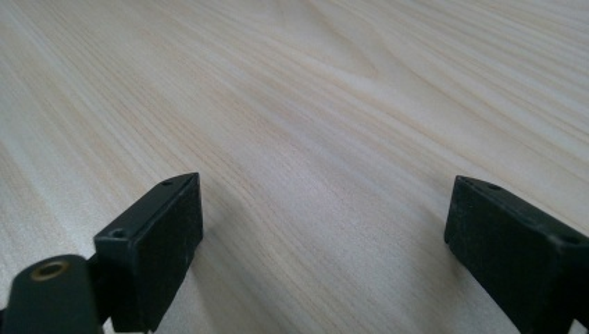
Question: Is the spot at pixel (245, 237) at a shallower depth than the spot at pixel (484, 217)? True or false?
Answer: False

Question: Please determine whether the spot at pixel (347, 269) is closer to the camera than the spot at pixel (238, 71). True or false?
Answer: True

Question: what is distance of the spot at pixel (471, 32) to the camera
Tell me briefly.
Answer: Close to 0.153 m.

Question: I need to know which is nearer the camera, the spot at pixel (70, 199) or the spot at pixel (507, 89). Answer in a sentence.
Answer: The nearer one is the spot at pixel (70, 199).

